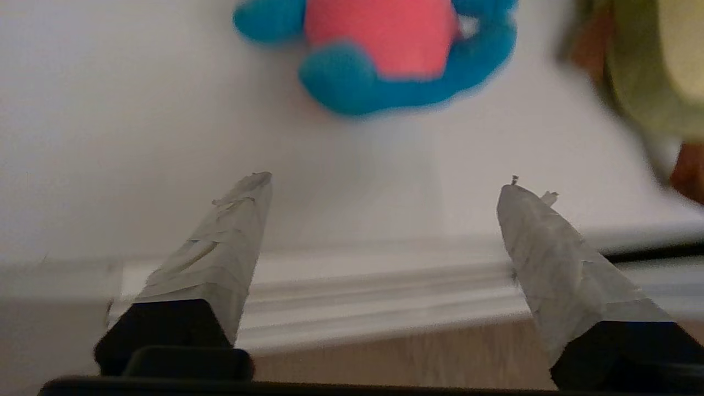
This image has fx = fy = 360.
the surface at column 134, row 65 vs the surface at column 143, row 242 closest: The surface at column 143, row 242.
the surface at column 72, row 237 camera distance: 7.2 in.
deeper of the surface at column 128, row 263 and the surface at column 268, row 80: The surface at column 268, row 80.
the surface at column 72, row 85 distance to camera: 8.2 in.
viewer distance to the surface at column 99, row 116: 8.1 in.
